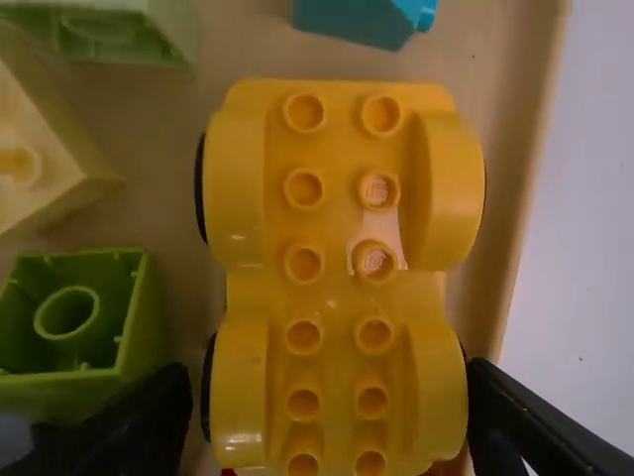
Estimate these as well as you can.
Q1. Report the depth value at the pale yellow block @ (44, 168). Answer in cm. Number only.
A1. 8.1

Q2. For this image, is the camera closer to pixel (172, 326) or not, when compared with the pale green block @ (109, 30)? (Y/N)
A2. N

Q3. Is pixel (165, 359) farther from the camera than pixel (233, 447)? (Y/N)
A3. Y

Q4. If I'm looking through this camera, how far away is pixel (86, 315), in cm? Number only.
A4. 9.3

Q5. Give me the direct distance from the teal block @ (346, 20) to the pale yellow block @ (44, 168). Answer in cm. Number only.
A5. 7.7

Q6. What's the distance from my viewpoint to the teal block @ (346, 20), in cm? Number only.
A6. 9.5

Q7. Calculate the distance from the pale green block @ (109, 30) to pixel (46, 178). Answer in cm. Number only.
A7. 3.4

